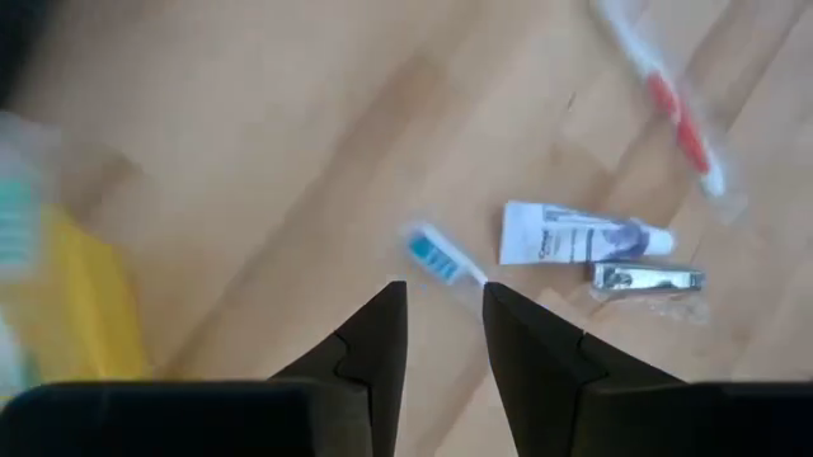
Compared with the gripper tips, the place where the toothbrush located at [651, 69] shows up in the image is higher.
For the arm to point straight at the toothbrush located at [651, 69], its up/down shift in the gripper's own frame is 6.4 cm up.
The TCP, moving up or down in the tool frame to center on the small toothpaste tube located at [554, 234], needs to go 2.1 cm down.
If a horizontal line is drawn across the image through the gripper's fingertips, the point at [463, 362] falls below it.
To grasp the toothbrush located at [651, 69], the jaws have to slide right.
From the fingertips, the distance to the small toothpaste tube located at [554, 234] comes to 13.3 cm.
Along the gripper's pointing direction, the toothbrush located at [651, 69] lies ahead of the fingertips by 16.8 cm.
